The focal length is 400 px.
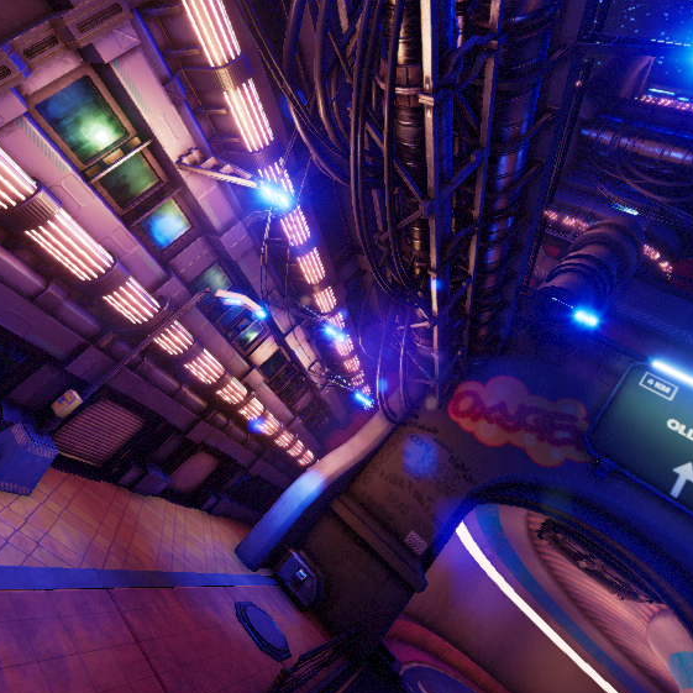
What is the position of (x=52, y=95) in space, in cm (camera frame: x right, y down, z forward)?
(-531, -454, 732)

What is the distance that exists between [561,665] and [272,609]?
4362cm

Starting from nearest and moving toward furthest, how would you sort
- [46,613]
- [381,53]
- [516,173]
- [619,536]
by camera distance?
1. [46,613]
2. [381,53]
3. [516,173]
4. [619,536]

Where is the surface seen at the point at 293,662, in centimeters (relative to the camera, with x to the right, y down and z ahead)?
(-152, 915, 1154)

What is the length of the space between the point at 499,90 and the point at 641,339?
19760mm

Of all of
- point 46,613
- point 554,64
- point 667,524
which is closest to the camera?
point 46,613

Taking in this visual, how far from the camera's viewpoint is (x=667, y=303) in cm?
2252

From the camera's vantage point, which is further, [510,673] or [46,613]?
[510,673]

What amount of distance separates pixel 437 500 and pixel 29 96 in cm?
1902

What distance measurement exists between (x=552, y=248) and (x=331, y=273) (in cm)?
1945

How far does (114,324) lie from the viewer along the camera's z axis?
9811 millimetres

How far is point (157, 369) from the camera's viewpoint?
462 inches

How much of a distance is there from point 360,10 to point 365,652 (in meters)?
20.4

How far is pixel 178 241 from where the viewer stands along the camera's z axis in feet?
34.2

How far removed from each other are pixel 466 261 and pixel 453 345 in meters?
6.90

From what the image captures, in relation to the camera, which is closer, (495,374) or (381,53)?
(381,53)

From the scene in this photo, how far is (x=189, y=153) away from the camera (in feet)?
28.9

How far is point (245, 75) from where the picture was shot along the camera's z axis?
823cm

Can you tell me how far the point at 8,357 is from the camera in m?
9.03

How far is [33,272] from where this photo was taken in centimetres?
828

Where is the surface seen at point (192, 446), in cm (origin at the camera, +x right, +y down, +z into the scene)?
(-551, 358, 1435)

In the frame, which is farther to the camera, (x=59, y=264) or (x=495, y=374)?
(x=495, y=374)

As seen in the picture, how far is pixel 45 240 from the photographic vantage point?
7.34 meters
